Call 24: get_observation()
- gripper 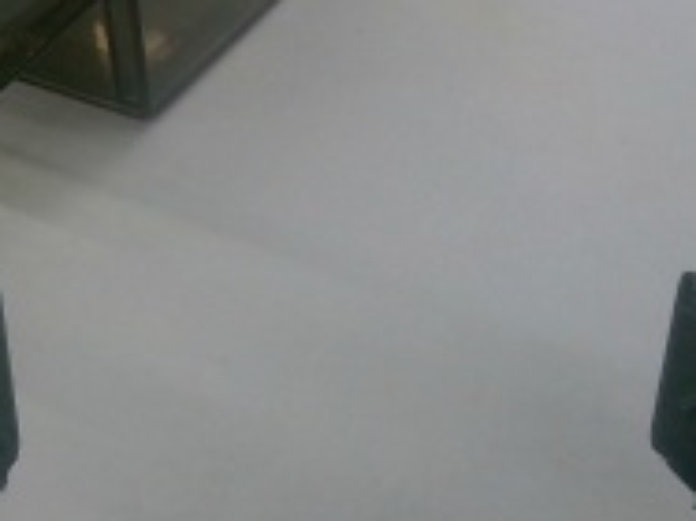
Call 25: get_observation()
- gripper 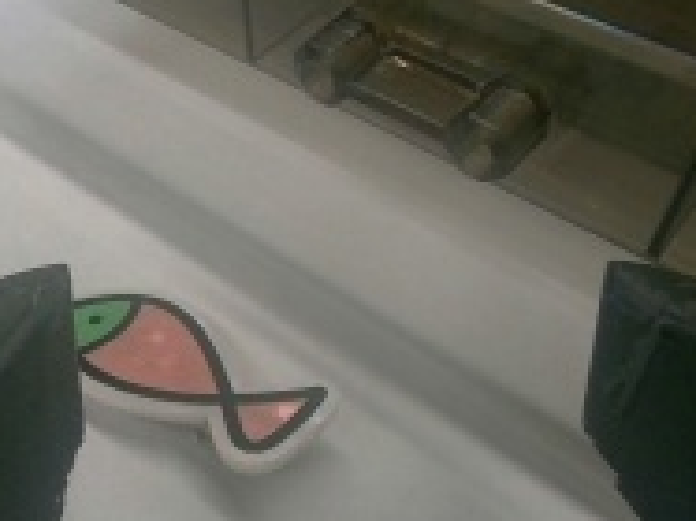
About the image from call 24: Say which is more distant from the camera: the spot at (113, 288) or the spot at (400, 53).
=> spot at (400, 53)
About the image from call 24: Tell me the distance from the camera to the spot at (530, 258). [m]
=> 0.180
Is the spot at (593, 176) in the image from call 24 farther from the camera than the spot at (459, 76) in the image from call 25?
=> Yep
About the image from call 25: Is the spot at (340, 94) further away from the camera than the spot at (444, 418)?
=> Nope
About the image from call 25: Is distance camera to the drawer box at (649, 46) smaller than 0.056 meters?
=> Nope
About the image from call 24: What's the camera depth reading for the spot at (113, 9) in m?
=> 0.179
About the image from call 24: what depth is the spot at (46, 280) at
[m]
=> 0.164
